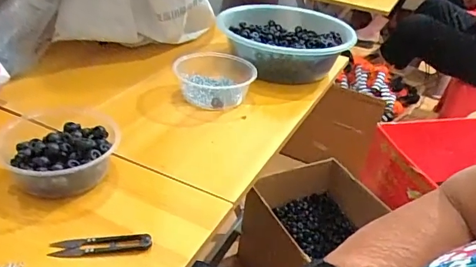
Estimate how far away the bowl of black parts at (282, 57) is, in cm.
89.6
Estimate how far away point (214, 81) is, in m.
0.73
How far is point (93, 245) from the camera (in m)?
0.45
